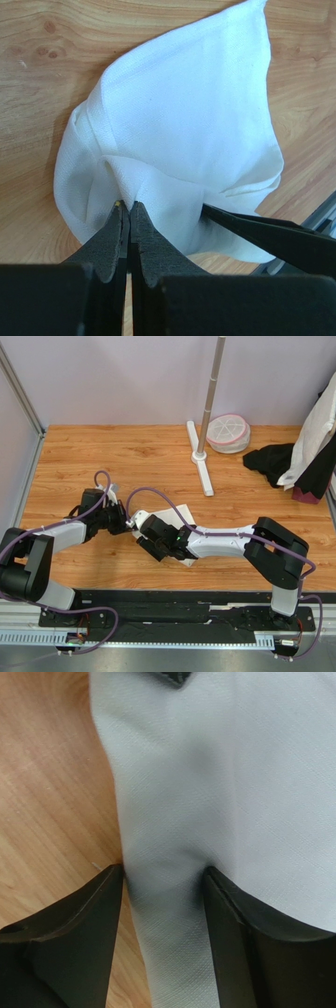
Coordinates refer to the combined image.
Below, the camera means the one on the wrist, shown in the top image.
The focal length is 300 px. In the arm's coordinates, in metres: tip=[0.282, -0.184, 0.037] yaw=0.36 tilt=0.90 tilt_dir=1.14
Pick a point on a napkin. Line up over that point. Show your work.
Napkin: at (179, 119)
Going straight down, the gripper lands at: (93, 192)
Error right in the picture ≈ 0.070 m
Error up in the picture ≈ 0.037 m
Picture right, in the arm's axes = (cos(yaw), sin(yaw)) = (cos(0.36), sin(0.36)) = (0.936, 0.352)
Picture up, in the arm's axes = (-sin(yaw), cos(yaw)) = (-0.352, 0.936)
Move = error right * picture right + error up * picture up = 0.070 * (0.936, 0.352) + 0.037 * (-0.352, 0.936) = (0.052, 0.059) m
New position = tip + move = (0.282, -0.184) + (0.052, 0.059) = (0.334, -0.125) m
Distance to move = sqrt(0.052^2 + 0.059^2) = 0.079 m
Lined up before the move (within 0.02 m)? 0.079 >= 0.02, so no
